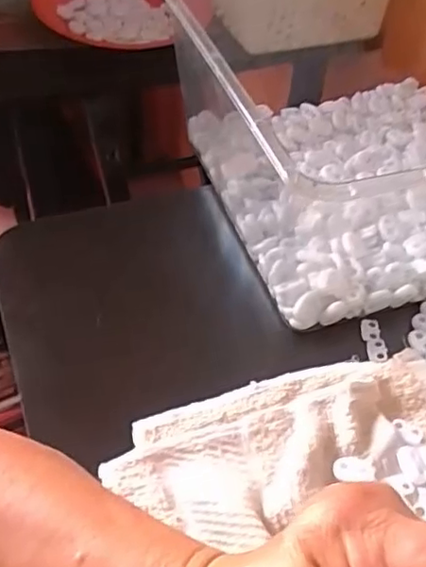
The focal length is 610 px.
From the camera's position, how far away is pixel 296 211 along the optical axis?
464 millimetres

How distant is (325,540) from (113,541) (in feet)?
0.330

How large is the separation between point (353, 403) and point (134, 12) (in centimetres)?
53.5

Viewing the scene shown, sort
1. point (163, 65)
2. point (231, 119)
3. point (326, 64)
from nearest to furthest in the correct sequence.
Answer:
point (231, 119)
point (163, 65)
point (326, 64)

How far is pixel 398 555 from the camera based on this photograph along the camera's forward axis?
18.7 centimetres

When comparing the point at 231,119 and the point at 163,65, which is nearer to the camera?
the point at 231,119

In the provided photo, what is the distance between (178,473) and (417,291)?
210mm

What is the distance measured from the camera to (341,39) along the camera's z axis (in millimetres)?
729

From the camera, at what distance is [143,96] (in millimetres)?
679

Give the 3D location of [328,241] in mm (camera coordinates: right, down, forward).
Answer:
(84, -31, 438)

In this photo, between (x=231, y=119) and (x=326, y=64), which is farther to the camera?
(x=326, y=64)

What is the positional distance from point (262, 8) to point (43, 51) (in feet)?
0.790

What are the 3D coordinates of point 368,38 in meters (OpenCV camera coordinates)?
(0.190, -0.298, 0.731)

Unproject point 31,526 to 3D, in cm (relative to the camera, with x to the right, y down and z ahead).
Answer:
(-7.7, 10.4, 26.7)

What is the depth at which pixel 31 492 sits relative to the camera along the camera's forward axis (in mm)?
281

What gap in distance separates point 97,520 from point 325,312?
20.4 cm

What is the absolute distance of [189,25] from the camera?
1.285ft

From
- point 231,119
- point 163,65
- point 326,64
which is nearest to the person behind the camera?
point 231,119

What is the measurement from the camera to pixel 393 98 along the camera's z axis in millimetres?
589

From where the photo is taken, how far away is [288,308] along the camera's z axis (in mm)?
412

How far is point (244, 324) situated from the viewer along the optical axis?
43.7 cm

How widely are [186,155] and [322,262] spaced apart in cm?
42.8
